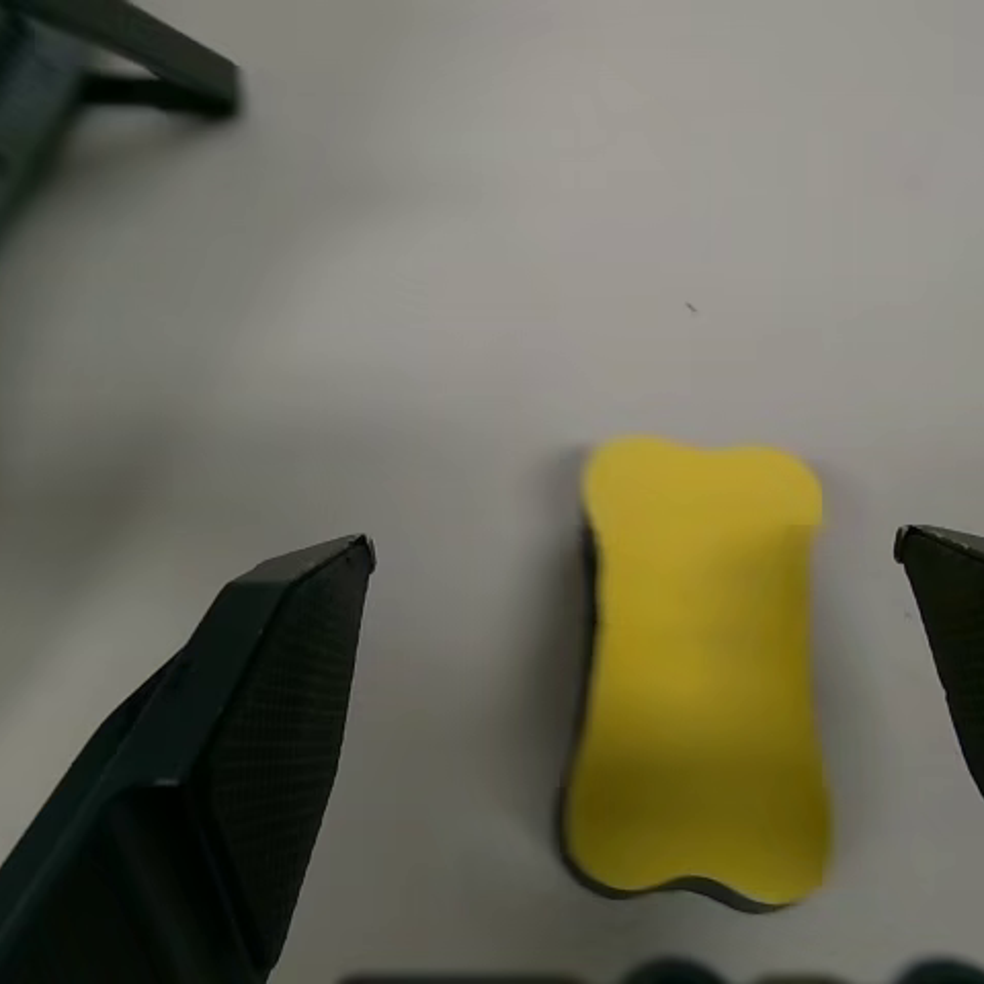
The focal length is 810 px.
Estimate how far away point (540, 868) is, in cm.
11.6
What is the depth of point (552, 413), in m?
0.156
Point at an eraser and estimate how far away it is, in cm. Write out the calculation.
Position in the image: (700, 667)
Opposite edges: (691, 890), (721, 447)
Size in pixels = sqrt((721 - 691)**2 + (890 - 447)**2) = 444 px
Actual size ~ 6.8 cm
Distance from the camera = focal length * actual size / size in pixels = 810 * 6.8 / 444 = 12.4 cm
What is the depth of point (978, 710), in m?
0.086
